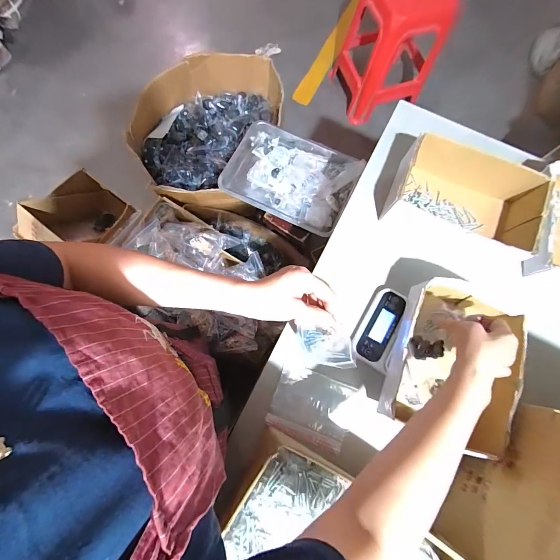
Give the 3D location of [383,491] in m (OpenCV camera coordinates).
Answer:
(0.106, 0.220, 0.315)

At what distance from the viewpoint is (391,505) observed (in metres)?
0.303

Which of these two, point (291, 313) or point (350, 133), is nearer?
point (291, 313)

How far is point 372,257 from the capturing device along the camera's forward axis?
0.624 meters

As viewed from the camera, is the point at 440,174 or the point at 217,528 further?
the point at 440,174

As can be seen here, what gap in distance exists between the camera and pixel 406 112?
2.268 feet

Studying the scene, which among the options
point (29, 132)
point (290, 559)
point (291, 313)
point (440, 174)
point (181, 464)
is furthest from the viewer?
point (29, 132)

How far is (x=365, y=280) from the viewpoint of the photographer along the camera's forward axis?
60.6 centimetres

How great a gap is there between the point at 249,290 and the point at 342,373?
291 millimetres

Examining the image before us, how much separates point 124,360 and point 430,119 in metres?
0.768

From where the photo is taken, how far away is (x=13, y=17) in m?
1.687

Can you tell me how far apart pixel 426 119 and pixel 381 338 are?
1.646 ft

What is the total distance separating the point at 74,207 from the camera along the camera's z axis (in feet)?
3.345

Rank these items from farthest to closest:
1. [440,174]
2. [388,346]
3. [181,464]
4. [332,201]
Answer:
[332,201] → [440,174] → [388,346] → [181,464]

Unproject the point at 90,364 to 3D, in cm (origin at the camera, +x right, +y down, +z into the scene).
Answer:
(-13.7, 6.1, 20.6)

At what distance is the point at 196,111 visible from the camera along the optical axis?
1.234 meters

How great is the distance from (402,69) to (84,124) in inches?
76.08

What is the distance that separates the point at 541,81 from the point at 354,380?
7.575 feet

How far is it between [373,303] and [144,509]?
48.7 centimetres

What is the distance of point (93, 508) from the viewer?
15.8cm

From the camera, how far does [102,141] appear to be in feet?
5.897

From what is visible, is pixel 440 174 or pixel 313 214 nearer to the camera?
pixel 440 174

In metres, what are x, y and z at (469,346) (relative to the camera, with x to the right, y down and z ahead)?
(0.250, 0.089, 0.411)
